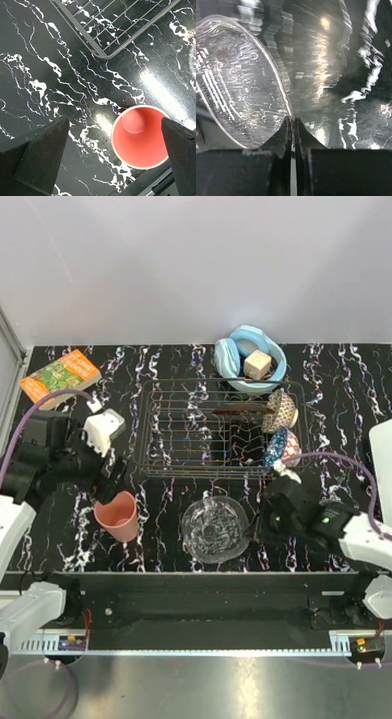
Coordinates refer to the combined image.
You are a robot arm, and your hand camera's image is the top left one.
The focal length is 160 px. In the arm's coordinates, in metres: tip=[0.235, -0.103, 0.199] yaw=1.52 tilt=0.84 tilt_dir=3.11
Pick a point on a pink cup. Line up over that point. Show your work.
Pink cup: pixel (139, 136)
Going straight down, the gripper lands at: (118, 106)
Gap right in the image ≈ 0.044 m
Gap up in the image ≈ -0.060 m
Image right, in the arm's axes = (cos(yaw), sin(yaw)) = (cos(1.52), sin(1.52)) = (0.051, 0.999)
Image up, in the arm's axes = (-sin(yaw), cos(yaw)) = (-0.999, 0.051)
Move = gap right × image right + gap up × image up = 0.044 × (0.051, 0.999) + (-0.060) × (-0.999, 0.051) = (0.062, 0.041) m
New position = tip + move = (0.235, -0.103) + (0.062, 0.041) = (0.297, -0.062) m
Length of the move = √(0.062² + 0.041²) = 0.074 m
Lined up before moving (within 0.02 m)? 0.074 ≥ 0.02, so no
